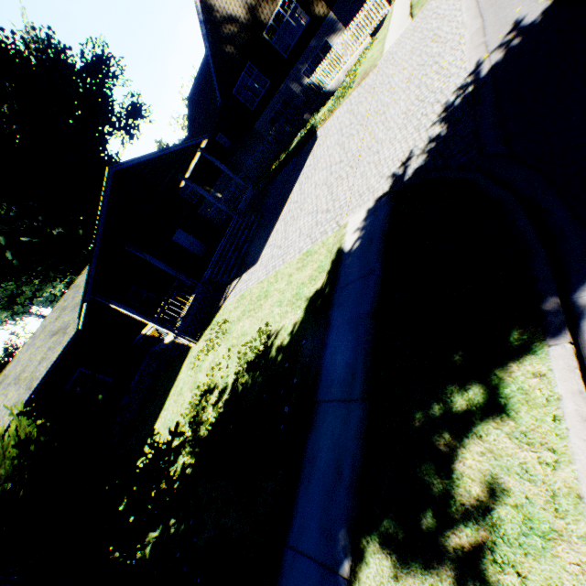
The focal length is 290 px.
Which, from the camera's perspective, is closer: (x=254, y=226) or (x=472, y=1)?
(x=472, y=1)

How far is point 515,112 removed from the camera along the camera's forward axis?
14.7 feet

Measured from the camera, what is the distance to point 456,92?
6.12 m

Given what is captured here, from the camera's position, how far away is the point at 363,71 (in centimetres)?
1425

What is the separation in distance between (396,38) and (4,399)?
23.2 m

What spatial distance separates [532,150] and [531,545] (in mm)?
4315

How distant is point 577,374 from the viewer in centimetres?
231

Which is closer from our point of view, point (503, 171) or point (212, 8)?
point (503, 171)

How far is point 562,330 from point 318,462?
313cm

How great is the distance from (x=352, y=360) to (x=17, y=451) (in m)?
6.57

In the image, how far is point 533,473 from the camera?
2219mm

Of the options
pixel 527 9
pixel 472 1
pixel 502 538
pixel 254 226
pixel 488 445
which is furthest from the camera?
pixel 254 226

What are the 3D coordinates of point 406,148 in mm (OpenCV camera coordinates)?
(2543, -3217, 6535)

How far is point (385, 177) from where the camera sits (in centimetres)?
665

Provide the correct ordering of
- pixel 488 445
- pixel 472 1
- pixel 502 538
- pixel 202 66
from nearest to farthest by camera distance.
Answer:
pixel 502 538 → pixel 488 445 → pixel 472 1 → pixel 202 66

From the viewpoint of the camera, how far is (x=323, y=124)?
50.7ft

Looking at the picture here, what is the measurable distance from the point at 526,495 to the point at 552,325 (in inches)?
55.6

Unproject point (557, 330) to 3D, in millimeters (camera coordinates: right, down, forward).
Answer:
(2310, 324, 2562)

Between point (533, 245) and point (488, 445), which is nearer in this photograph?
point (488, 445)

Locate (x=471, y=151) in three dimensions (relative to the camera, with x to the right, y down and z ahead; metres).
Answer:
(2.93, -2.33, 4.82)

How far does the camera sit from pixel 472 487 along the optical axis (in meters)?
2.47

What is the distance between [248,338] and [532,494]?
7.05 metres

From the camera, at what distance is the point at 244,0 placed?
19.6 metres
